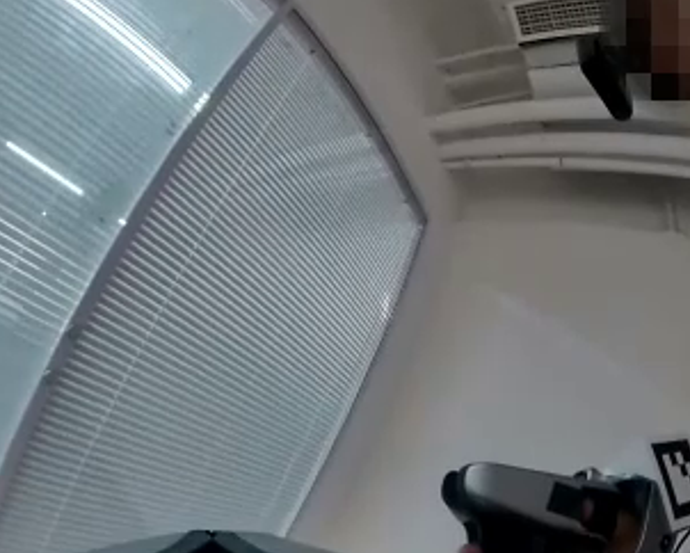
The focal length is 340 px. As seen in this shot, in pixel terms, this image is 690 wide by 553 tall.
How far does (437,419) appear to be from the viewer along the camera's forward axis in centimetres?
148.9

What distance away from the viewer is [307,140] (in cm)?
112.4

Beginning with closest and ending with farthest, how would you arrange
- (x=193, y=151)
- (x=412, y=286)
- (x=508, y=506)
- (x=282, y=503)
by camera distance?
1. (x=508, y=506)
2. (x=193, y=151)
3. (x=282, y=503)
4. (x=412, y=286)

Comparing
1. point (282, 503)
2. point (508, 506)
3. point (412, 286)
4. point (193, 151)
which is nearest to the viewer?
point (508, 506)

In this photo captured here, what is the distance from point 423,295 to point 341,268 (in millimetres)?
671

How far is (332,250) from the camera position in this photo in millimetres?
1228

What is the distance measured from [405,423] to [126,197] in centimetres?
142.0

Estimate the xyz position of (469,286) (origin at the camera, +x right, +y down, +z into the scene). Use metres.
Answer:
(0.617, 0.038, 1.819)

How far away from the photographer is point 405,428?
1511 mm

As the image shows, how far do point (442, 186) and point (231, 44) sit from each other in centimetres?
129.4

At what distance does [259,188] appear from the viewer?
962 mm

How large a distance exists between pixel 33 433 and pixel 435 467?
1.456 metres

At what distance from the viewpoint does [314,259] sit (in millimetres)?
1149

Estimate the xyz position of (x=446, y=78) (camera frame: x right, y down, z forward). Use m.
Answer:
(0.609, -1.090, 1.980)

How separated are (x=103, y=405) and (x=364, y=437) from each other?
1.169m

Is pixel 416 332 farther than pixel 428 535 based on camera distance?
Yes

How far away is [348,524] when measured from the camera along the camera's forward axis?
4.301 feet

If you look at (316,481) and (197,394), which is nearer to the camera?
(197,394)

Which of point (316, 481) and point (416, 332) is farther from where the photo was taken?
point (416, 332)

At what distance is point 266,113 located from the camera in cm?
98.0

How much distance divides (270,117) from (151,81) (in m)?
0.367

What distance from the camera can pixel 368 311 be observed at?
1430 mm

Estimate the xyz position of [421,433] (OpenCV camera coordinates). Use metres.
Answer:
(0.366, 0.657, 1.474)
